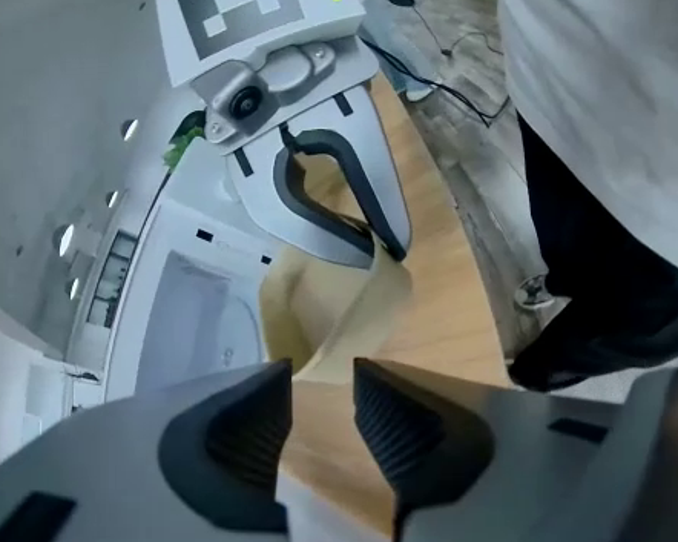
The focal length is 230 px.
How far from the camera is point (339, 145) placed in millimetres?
113

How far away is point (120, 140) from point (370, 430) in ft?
21.643

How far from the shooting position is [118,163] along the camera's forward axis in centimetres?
382.4

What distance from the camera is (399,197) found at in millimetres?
124

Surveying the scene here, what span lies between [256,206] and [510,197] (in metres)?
1.220

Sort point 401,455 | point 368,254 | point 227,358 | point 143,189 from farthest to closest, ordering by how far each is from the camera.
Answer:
point 143,189
point 227,358
point 368,254
point 401,455

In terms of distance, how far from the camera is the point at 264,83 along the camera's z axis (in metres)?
0.086

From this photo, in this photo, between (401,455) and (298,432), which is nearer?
(401,455)

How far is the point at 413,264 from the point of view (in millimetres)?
286

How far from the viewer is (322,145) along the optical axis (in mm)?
115

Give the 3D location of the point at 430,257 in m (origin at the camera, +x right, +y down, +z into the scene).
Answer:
(0.111, -0.015, 0.274)

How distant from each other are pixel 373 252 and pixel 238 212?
8.42 inches

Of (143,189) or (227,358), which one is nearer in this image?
(227,358)

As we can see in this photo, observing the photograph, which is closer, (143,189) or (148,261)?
(148,261)

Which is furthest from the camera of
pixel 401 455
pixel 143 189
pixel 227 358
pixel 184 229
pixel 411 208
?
pixel 143 189

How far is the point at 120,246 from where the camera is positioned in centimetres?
467.4

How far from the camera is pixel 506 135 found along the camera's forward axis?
93.2cm

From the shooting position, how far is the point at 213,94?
2.95 inches

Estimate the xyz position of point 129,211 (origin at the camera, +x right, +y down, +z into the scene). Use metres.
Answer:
(-6.025, -1.599, 5.007)

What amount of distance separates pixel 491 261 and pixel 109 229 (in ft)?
25.742

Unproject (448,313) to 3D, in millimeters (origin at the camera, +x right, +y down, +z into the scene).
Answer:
(121, 49, 245)

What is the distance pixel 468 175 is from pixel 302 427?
4.201 feet

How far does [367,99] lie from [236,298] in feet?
1.411
